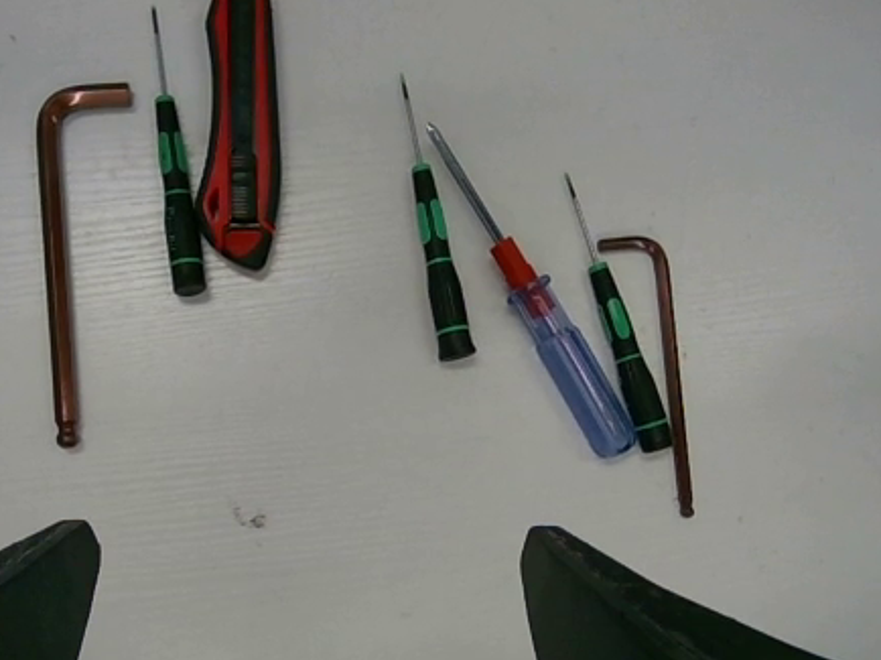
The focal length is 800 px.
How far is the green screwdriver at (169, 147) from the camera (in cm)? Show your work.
True size: about 14.2 cm
Edge pixels: (152, 21), (191, 296)
Size in pixels = sqrt((191 - 152)^2 + (296 - 21)^2) = 278 px
Distance from the camera = focal length * true size / size in pixels = 800 * 14.2 / 278 = 40.9 cm
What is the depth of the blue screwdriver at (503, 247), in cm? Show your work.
True size: about 18.8 cm
Edge pixels: (432, 125), (622, 451)
Size in pixels = sqrt((622 - 432)^2 + (451 - 125)^2) = 377 px
Distance from the camera = focal length * true size / size in pixels = 800 * 18.8 / 377 = 39.9 cm
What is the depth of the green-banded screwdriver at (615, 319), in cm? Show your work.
True size: about 14.7 cm
Edge pixels: (567, 173), (659, 448)
Size in pixels = sqrt((659 - 567)^2 + (448 - 173)^2) = 290 px
Distance from the camera = focal length * true size / size in pixels = 800 * 14.7 / 290 = 40.6 cm
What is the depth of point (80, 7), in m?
0.392
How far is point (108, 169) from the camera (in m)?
0.391
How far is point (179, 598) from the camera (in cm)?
38.9
